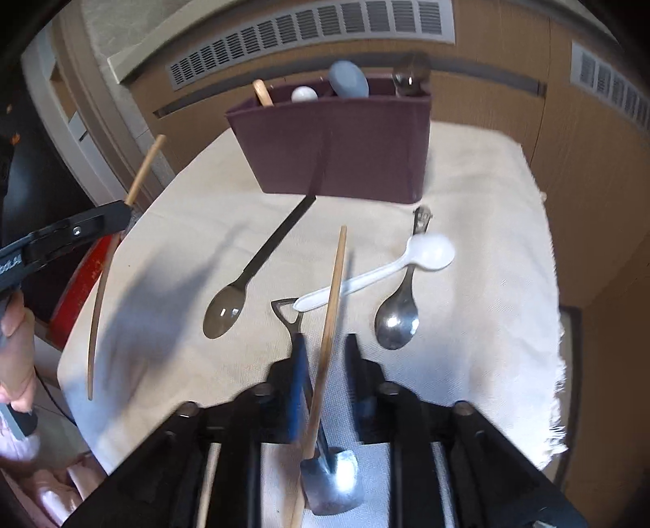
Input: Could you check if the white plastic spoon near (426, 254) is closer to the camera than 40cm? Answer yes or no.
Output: Yes.
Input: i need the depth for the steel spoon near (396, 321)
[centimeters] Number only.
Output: 15.8
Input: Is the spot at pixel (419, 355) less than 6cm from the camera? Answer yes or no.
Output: No.
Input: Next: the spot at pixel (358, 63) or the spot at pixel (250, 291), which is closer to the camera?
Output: spot at pixel (250, 291)
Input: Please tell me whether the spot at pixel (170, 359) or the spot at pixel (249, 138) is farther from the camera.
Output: spot at pixel (249, 138)
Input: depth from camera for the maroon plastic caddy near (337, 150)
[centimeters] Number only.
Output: 19.4
